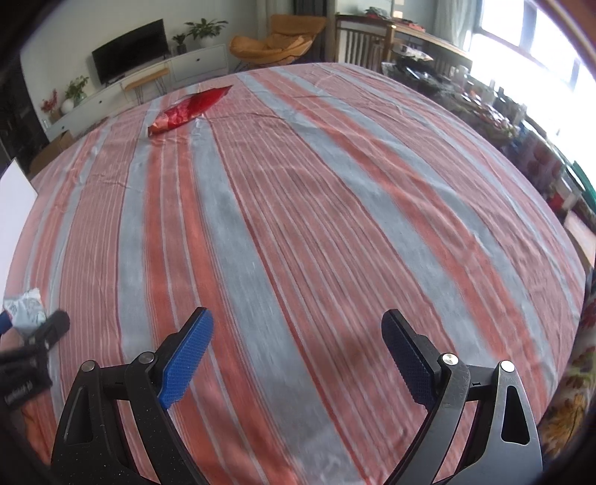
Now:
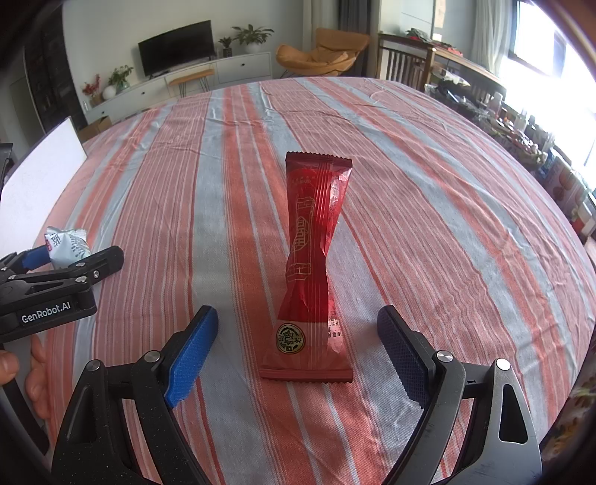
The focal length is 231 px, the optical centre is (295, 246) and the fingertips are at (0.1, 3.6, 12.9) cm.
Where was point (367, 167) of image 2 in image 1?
[295, 181]
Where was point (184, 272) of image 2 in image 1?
[114, 333]
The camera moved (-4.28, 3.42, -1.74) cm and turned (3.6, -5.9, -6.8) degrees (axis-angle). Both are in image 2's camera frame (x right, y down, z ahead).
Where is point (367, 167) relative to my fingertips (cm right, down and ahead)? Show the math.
Match in image 1: (295, 181)
Lens distortion: too large to triangulate
Depth ≈ 20.0 cm
Right of the camera ≈ 6.8 cm
Down from the camera ≈ -7.5 cm
From the fingertips = (right, down, depth) − fingertips = (6.8, -7.5, 20.0) − (0.1, 3.6, 12.9) = (6.7, -11.1, 7.1) cm
Would closing now pinch that exact spot? no
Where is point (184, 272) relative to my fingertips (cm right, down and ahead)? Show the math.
Match in image 1: (114, 333)
Lens distortion: too large to triangulate
Depth ≈ 13.6 cm
Right of the camera ≈ -7.2 cm
Down from the camera ≈ 1.7 cm
From the fingertips = (right, down, depth) − fingertips = (-7.2, 1.7, 13.6) − (0.1, 3.6, 12.9) = (-7.3, -1.9, 0.7) cm
Would closing now pinch that exact spot? no
